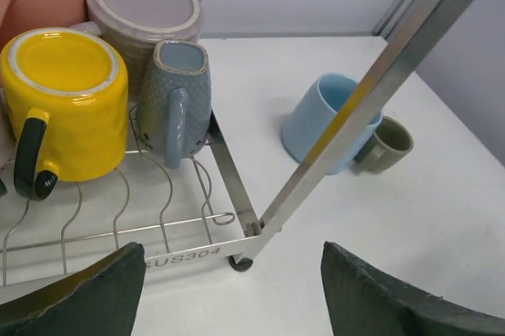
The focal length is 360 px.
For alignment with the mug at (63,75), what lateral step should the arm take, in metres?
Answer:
left 0.117
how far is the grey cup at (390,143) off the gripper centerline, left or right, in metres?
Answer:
right 0.212
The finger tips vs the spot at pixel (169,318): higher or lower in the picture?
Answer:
higher
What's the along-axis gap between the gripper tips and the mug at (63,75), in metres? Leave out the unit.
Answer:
0.138
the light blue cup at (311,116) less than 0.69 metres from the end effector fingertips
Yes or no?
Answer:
yes
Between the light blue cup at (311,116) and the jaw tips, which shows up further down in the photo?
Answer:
the jaw tips
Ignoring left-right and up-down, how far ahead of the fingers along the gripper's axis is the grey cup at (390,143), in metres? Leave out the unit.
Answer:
0.301
